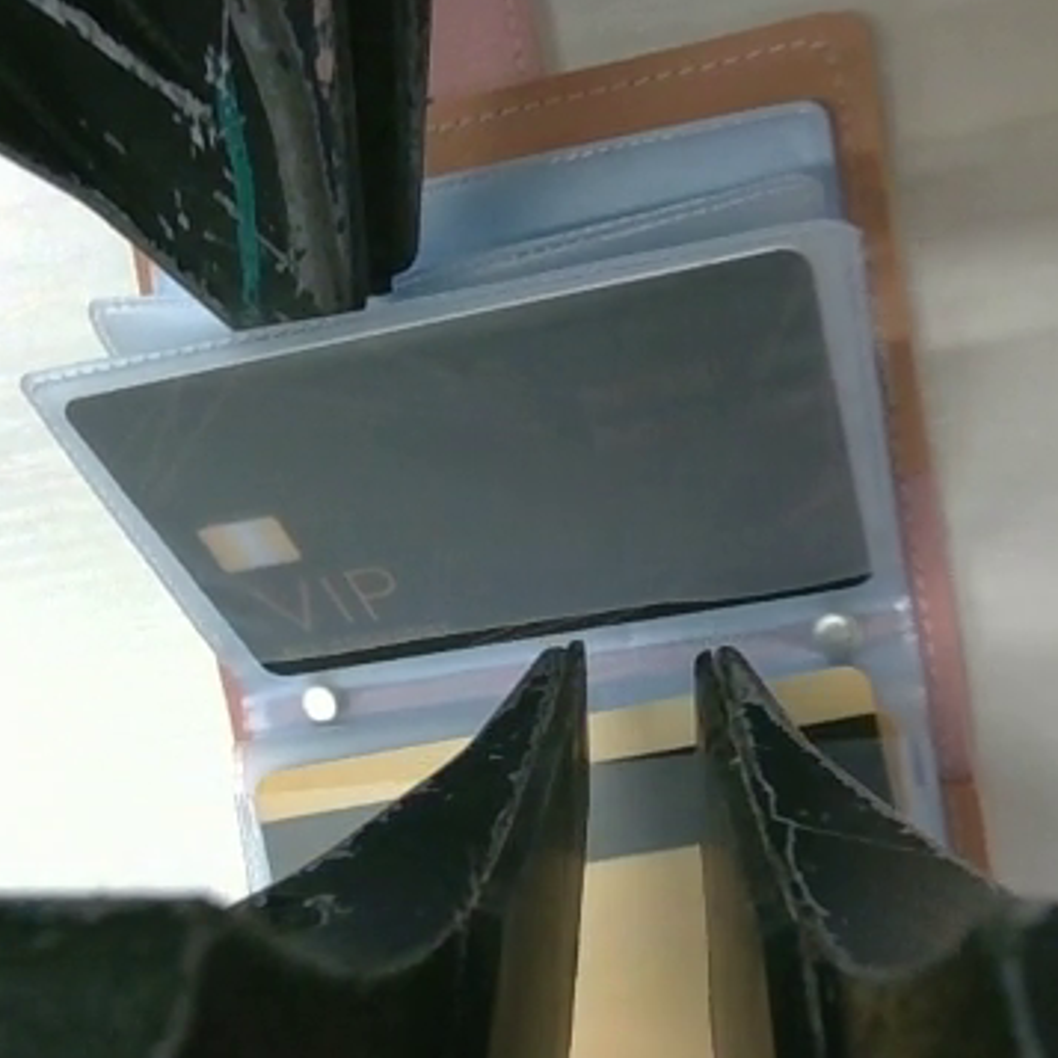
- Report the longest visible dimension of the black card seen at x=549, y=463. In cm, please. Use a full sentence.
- The length of the black card seen at x=549, y=463 is about 8.4 cm.
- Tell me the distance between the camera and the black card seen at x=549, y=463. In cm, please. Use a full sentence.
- The camera sees the black card seen at x=549, y=463 at a depth of 14.9 cm.
